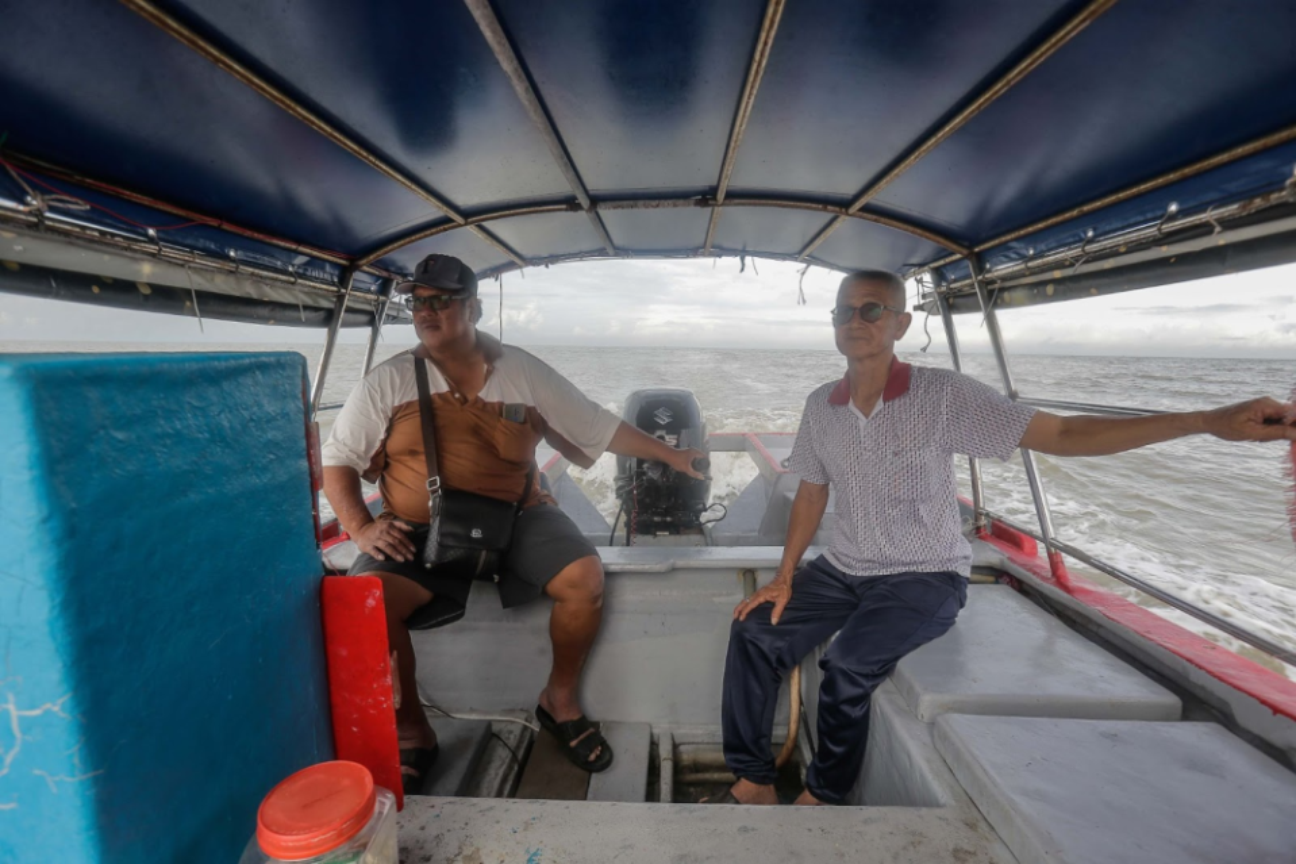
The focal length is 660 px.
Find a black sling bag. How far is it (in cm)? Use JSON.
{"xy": [462, 513], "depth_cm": 163.9}
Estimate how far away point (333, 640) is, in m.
0.894
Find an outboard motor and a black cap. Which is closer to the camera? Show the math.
Outboard motor: pixel (654, 479), depth ≈ 277.9 cm
Black cap: pixel (442, 277), depth ≈ 170.4 cm
Depths: 170.4 < 277.9
Closer: black cap
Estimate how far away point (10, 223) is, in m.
1.231
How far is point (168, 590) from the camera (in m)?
0.707
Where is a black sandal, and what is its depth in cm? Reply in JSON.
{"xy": [581, 745], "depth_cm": 164.6}
